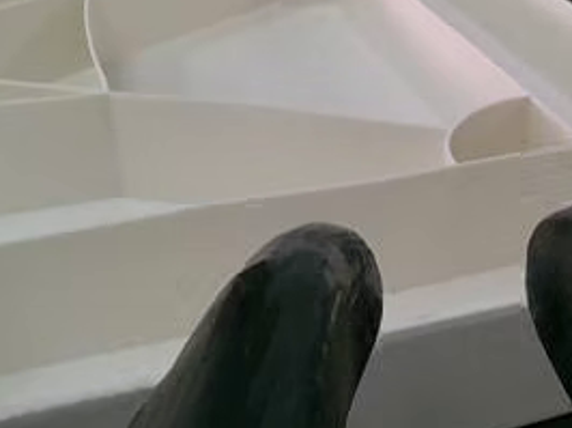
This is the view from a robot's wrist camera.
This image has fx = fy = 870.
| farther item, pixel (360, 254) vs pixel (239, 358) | Pixel (360, 254). |
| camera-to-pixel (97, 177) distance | 8 inches. |
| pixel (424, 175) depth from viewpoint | 7 inches. |
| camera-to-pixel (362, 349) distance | 4 inches. |
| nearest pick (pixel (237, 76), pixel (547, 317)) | Pixel (547, 317). |
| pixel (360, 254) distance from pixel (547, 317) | 1 inch. |
